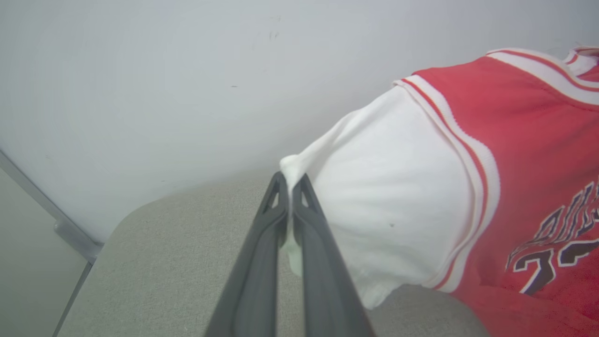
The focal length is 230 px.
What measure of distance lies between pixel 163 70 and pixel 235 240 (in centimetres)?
38.1

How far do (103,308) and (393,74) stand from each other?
2.300ft

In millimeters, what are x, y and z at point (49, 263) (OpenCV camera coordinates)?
(-689, 284, 585)

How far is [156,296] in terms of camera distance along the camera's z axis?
1.011ft

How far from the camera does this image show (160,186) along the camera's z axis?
25.01 inches

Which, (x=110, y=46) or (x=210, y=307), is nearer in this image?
(x=210, y=307)

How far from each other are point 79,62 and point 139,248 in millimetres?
391

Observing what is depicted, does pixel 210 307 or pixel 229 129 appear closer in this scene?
pixel 210 307

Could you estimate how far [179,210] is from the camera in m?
0.445

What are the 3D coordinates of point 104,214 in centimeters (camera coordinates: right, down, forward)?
(-58.7, 16.1, 66.6)

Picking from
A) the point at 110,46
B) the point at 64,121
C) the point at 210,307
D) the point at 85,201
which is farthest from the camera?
the point at 85,201

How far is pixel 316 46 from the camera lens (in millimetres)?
488

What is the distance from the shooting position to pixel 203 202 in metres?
0.451

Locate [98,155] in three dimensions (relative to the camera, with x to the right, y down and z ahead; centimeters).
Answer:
(-50.2, -1.4, 55.5)

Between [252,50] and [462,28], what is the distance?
48.2cm

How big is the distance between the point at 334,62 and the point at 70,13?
520mm

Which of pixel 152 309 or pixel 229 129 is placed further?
pixel 229 129

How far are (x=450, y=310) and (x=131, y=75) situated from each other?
0.666m

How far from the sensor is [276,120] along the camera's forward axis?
1.868 ft

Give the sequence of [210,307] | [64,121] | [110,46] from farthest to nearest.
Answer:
[64,121]
[110,46]
[210,307]

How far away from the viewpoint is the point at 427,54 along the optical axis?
0.531 metres

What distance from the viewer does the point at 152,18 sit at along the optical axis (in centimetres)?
41.8

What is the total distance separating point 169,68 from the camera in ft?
1.542
